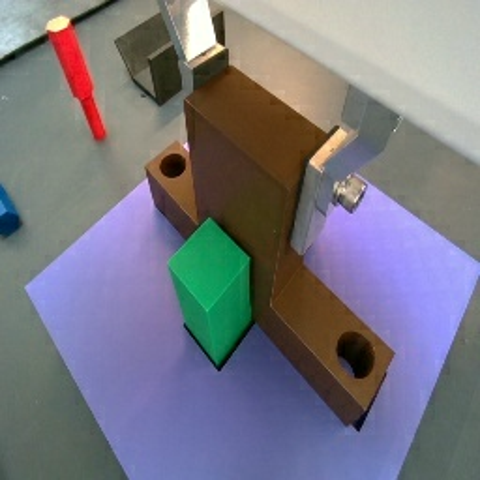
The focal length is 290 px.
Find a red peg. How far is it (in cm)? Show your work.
Position in the image: (62, 36)
Edge pixels: (71, 81), (88, 74)
Span in pixels = sqrt((88 - 71)**2 + (81 - 74)**2) = 18 px
Real span ~ 1.8 cm
Depth = focal length * real span / span in pixels = 290 * 1.8 / 18 = 29.0 cm
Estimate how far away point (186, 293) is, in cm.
14.6
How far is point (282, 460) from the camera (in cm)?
15.5
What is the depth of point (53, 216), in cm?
30.2
